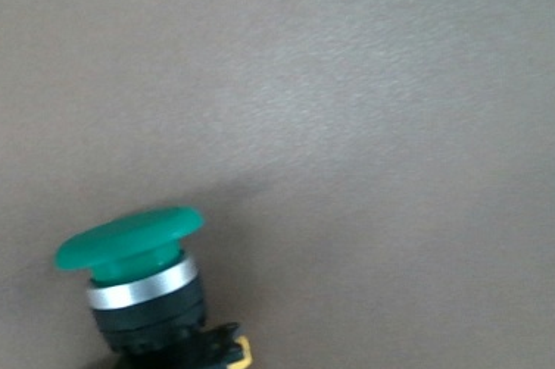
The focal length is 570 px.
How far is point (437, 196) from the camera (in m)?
0.16
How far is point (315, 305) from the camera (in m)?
0.17
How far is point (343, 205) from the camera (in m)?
0.16
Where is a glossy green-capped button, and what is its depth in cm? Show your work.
Position in the image: (124, 250)
Edge pixels: (66, 270), (202, 224)
Apparent size = √((202 − 66)² + (270 − 224)²) = 144 px
Actual size ≈ 3.8 cm
Depth = focal length × actual size ÷ apparent size = 570 × 3.8 ÷ 144 = 15.0 cm
